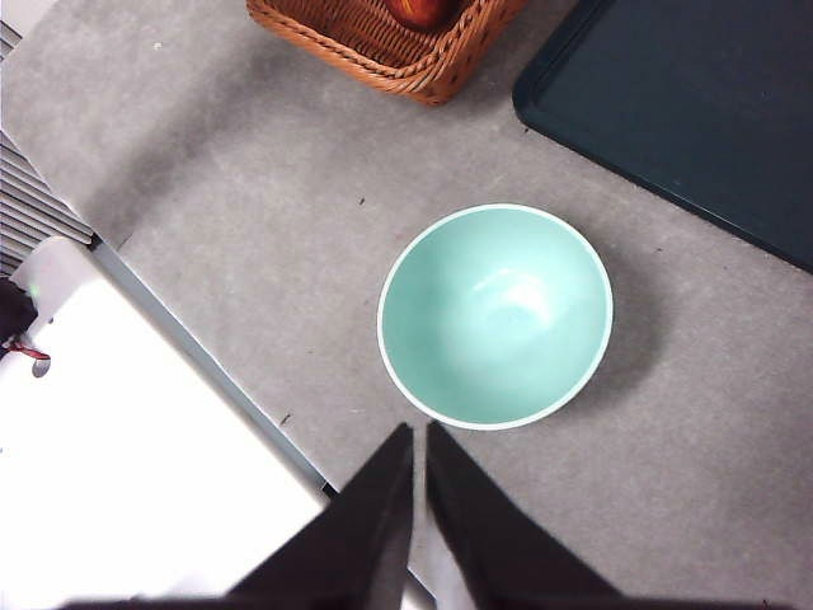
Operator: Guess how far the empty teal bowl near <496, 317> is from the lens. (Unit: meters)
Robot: around 0.341 meters
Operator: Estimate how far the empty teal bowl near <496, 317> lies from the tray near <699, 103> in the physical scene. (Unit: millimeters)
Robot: around 174 millimeters
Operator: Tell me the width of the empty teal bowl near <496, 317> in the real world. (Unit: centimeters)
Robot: around 11.7 centimeters
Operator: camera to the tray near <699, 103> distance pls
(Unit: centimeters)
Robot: around 34.0 centimeters
